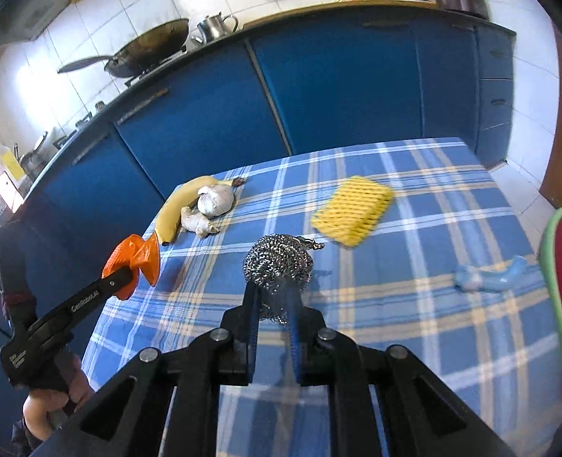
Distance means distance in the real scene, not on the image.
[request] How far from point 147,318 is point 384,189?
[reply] 306 mm
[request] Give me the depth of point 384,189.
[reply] 224 mm
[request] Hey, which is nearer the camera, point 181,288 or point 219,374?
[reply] Point 219,374
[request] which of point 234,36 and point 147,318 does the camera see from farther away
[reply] Point 234,36
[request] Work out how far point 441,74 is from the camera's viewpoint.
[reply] 494 mm
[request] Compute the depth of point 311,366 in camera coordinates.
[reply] 63 mm
